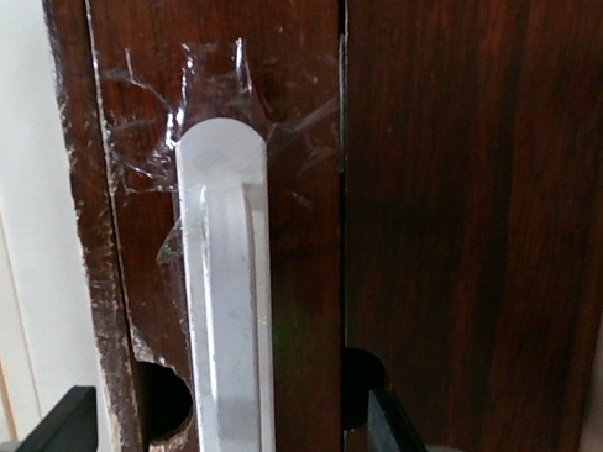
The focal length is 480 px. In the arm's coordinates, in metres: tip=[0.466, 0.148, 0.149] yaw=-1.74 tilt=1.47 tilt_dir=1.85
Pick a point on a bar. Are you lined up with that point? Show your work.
Bar: pixel (224, 336)
Where the gripper would land if it went straight down: (263, 369)
Error right in the picture ≈ 0.007 m (measured in the arm's xy plane; from this camera angle, the point appears left of the landing spot)
Error up in the picture ≈ 0.026 m
Picture right, in the arm's axes = (cos(yaw), sin(yaw)) = (cos(-1.74), sin(-1.74)) = (-0.168, -0.986)
Picture up, in the arm's axes = (-sin(yaw), cos(yaw)) = (0.986, -0.168)
Move = error right × picture right + error up × picture up = 0.007 × (-0.168, -0.986) + 0.026 × (0.986, -0.168) = (0.024, -0.011) m
New position = tip + move = (0.466, 0.148) + (0.024, -0.011) = (0.490, 0.137) m
Distance to move = √(0.024² + (-0.011)²) = 0.026 m
Lined up (within 0.02 m)? 0.026 ≥ 0.02, so no
